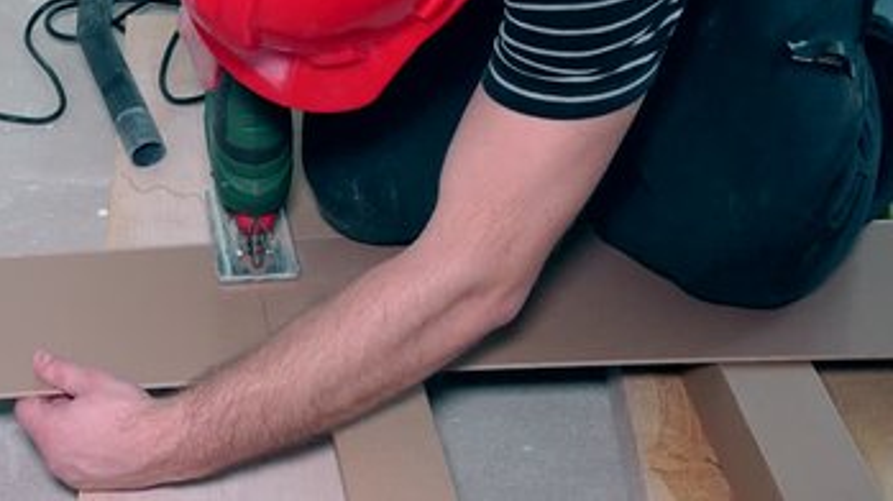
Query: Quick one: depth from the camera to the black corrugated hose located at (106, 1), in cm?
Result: Approximately 179.7 cm.
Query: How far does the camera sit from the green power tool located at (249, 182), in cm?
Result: Approximately 143.3 cm.
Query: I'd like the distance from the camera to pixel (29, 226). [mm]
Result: Approximately 1627 mm.
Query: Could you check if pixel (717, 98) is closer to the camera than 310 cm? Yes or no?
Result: Yes.
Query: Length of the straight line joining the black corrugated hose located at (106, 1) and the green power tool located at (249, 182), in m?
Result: Approximately 0.422 m.
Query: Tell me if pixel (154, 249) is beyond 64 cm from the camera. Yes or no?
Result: Yes.
